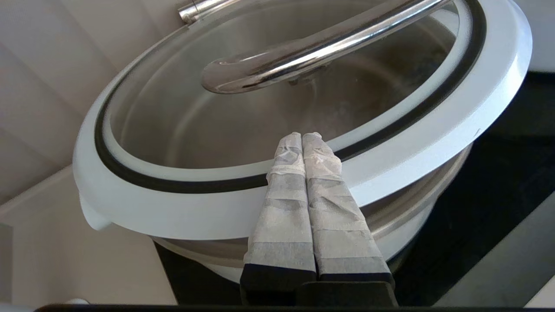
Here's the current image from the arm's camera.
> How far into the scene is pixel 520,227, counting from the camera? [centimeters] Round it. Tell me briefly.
Pixel 520,227 sits 26 centimeters from the camera.
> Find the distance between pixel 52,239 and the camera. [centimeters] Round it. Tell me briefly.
The range from the camera to pixel 52,239 is 36 centimeters.
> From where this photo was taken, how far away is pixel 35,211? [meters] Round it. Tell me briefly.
The range from the camera to pixel 35,211 is 0.40 meters.
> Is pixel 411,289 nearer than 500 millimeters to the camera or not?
Yes.
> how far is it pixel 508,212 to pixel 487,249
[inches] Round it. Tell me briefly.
Straight-line distance, pixel 508,212 to pixel 487,249: 2 inches.
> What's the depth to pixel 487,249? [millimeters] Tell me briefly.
The distance from the camera to pixel 487,249 is 253 millimeters.
